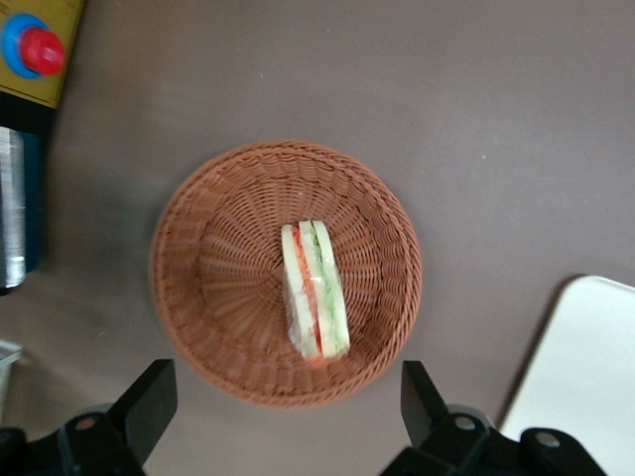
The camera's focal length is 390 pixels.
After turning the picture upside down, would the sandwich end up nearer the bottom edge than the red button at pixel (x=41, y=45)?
no
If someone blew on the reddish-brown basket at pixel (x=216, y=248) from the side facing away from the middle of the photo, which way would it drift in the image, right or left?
right
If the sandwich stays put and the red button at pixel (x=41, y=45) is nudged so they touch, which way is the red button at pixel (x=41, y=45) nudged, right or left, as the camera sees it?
right
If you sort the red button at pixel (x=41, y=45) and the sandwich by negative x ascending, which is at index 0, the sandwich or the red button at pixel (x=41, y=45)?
the sandwich
